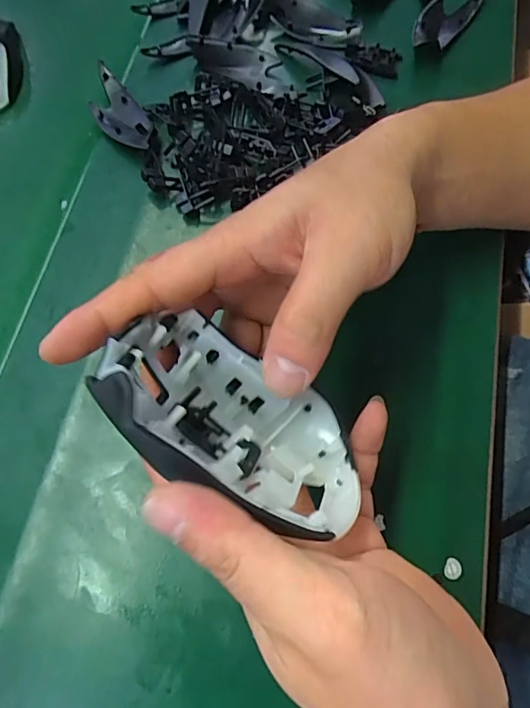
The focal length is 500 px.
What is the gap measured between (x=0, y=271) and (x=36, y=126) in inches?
5.14

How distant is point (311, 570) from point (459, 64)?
0.435 metres

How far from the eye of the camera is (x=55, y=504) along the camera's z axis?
0.279 m

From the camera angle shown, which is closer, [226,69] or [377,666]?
[377,666]

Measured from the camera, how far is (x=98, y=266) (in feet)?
1.078

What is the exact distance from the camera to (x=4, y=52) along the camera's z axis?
38.2cm

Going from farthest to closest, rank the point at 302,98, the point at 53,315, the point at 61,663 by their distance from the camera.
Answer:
1. the point at 302,98
2. the point at 53,315
3. the point at 61,663

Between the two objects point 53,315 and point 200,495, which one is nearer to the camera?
point 200,495

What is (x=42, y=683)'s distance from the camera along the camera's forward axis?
0.814 feet

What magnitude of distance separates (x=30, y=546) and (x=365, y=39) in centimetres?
42.3

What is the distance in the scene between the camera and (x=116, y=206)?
0.348 meters

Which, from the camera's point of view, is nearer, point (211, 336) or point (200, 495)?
point (200, 495)

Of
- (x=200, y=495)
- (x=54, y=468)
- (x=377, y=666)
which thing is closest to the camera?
(x=377, y=666)

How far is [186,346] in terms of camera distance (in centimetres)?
21.8

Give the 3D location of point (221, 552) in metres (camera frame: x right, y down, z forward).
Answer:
(-0.013, 0.061, 0.153)

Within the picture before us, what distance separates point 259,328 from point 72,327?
0.304 ft

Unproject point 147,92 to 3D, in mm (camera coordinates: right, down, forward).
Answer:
(-91, -202, 387)

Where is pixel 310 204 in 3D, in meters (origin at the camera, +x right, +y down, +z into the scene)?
(0.019, -0.061, 0.206)

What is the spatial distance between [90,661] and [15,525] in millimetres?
81

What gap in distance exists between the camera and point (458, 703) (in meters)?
0.144

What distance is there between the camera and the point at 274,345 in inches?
8.19

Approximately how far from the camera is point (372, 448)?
236 millimetres

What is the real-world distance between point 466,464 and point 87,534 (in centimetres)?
22.3
